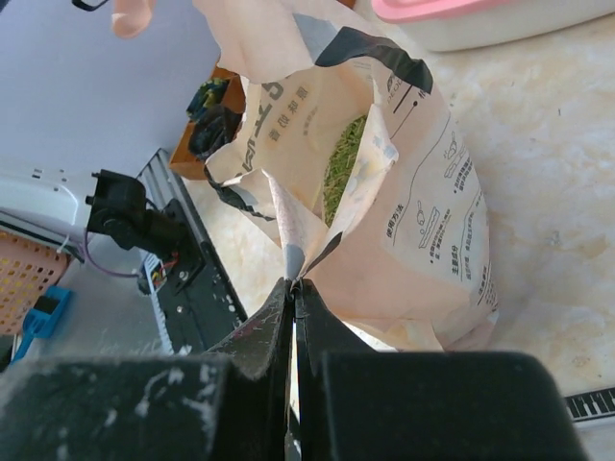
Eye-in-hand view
Give me the depth of point 581,428. Answer: 231 millimeters.
Give me the depth of point 596,138. Answer: 292 millimeters.
Give me the depth of point 54,283. Answer: 867 millimeters.
Give me the depth of point 393,36. Answer: 494 millimeters.
Give me the depth of point 247,280. Answer: 477 millimeters.
Give me the depth of point 200,237. Answer: 583 millimeters.
how far away is point 84,289 from the camera in this shot Answer: 768 millimeters.
